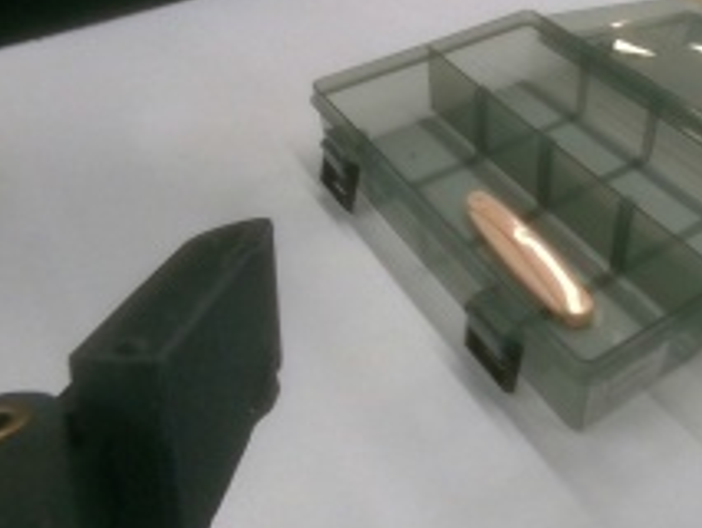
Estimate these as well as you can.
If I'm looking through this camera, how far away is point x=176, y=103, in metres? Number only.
0.411
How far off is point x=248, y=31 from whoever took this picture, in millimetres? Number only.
463
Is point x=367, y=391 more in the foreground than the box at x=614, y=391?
No.
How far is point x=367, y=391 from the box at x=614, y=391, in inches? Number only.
3.4
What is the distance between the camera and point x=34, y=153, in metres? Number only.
0.392
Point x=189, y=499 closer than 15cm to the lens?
Yes.
